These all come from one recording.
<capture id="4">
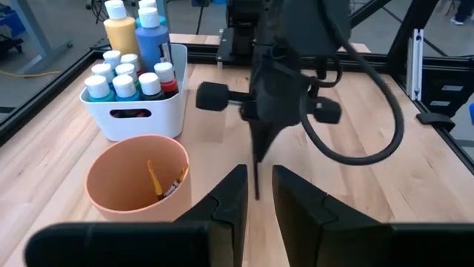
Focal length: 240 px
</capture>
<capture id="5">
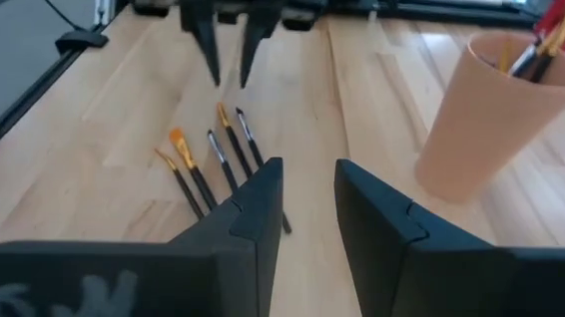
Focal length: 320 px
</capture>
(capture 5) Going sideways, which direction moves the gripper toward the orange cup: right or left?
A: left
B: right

B

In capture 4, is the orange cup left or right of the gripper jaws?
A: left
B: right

A

